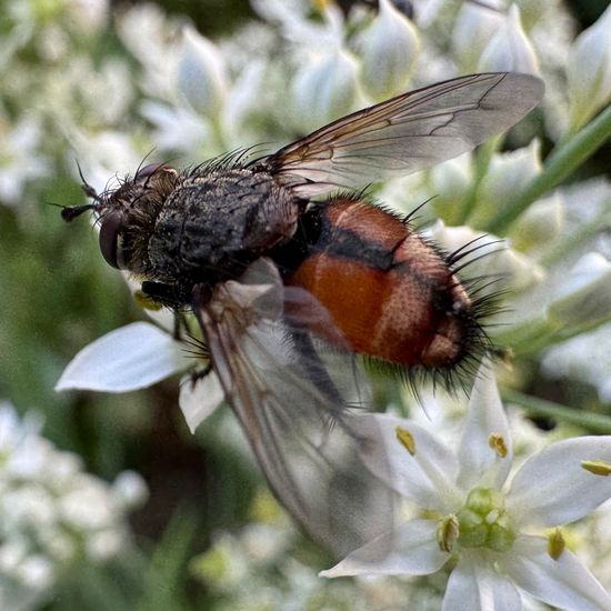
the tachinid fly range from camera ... 47 mm.
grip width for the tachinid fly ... 13 mm.
